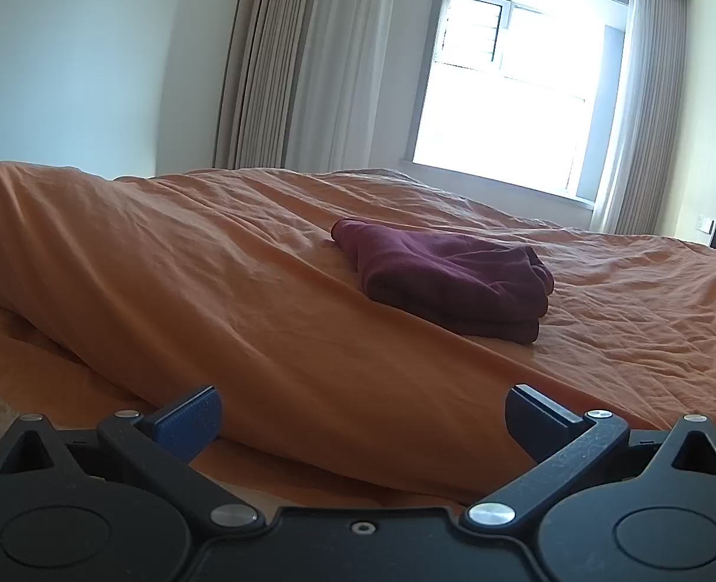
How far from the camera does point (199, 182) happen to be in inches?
27.18

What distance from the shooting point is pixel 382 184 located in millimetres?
943

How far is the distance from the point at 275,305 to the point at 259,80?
115.71 inches

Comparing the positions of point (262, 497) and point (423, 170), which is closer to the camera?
point (262, 497)

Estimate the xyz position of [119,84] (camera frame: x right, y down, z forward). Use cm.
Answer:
(-117.0, -100.0, 175.5)

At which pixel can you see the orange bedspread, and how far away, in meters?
(217, 301), 0.363 meters

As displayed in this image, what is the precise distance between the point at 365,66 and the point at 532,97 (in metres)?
1.469

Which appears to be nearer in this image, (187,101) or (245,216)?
(245,216)

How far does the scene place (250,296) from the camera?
1.250 feet

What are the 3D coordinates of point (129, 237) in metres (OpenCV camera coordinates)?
(-0.226, -0.052, 0.394)

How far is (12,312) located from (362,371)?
428mm

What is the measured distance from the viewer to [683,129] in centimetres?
230.4

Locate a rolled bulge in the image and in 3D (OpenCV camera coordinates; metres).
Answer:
(65, 242), at (-0.285, -0.045, 0.359)

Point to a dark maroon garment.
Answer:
(447, 278)

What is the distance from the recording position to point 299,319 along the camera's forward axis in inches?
14.43

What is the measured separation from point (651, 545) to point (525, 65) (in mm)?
3883

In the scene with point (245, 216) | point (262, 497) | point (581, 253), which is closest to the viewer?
point (262, 497)

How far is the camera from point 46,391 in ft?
1.079

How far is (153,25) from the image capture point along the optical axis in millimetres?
1838

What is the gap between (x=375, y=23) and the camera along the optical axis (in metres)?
2.597
